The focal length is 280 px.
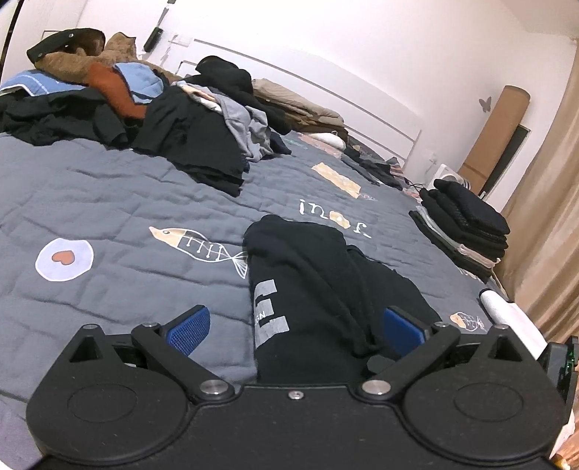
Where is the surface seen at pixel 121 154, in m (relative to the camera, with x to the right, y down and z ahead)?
(-0.318, -0.153, 0.442)

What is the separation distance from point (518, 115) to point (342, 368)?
2364 millimetres

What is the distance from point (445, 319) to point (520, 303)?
4.201ft

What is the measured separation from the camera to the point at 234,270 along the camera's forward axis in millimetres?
343

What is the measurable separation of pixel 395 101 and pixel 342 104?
40.6 centimetres

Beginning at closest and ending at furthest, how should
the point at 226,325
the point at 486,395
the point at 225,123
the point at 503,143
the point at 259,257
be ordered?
the point at 486,395
the point at 226,325
the point at 259,257
the point at 225,123
the point at 503,143

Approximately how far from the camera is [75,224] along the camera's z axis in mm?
262

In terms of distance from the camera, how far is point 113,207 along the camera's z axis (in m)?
0.323

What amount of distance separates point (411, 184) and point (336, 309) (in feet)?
6.366

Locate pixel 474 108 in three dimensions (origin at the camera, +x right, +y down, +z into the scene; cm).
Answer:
(152.8, -107.0, 175.8)

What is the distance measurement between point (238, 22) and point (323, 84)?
73.0 centimetres

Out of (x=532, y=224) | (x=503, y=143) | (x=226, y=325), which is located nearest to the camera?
(x=226, y=325)

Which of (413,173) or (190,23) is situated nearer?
(190,23)

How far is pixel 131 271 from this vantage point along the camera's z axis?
0.853 feet

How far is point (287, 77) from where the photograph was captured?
1.613m

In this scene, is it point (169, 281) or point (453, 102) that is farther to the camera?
point (453, 102)

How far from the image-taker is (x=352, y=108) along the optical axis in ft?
5.704

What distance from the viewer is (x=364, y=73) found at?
164.5cm

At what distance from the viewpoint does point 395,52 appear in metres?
1.570

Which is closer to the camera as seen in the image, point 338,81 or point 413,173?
point 338,81

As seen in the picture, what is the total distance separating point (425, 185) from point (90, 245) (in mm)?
2271

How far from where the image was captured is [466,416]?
4.2 cm

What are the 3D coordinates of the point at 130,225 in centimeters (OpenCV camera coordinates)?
(-20.2, -1.2, 31.4)
